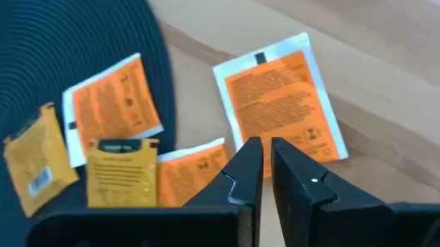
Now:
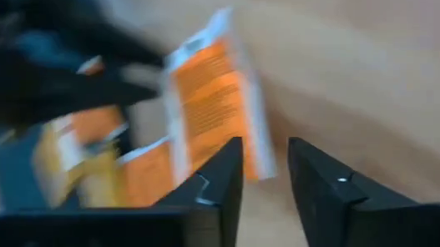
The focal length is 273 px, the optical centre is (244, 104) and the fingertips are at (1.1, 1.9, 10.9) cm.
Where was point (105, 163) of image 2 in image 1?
[143, 162]
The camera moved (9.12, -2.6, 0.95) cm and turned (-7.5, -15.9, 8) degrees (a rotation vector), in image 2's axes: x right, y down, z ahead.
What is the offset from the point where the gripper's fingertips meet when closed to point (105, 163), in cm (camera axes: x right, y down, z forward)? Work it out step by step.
Same point in image 1: (143, 162)
Lens distortion: small
Corrected for the turn = (143, 162) rotated by (7.5, 15.9, -8) degrees = (230, 131)
Parallax in x = 230 - 105 = 125 px
Pixels from centre = 230 - 244 = -14 px
Depth = (focal length * move right - pixels from centre * move ahead) / parallax = (273 * 9.12 - (-14) * 0.95) / 125 = (2489.76 - (-13.3)) / 125 = 2503.06 / 125 = 20.0 cm
Right of the camera = (x - centre x) * depth / focal length = (105 - 244) * 20.0 / 273 = -10.2 cm
Down from the camera = (y - centre y) * depth / focal length = (163 - 104) * 20.0 / 273 = 4.3 cm
From the fingertips = (right, down, depth) - fingertips = (-10.2, 4.3, 20.0) - (1.1, 1.9, 10.9) = (-11.3, 2.4, 9.1) cm
Between the fingers? no
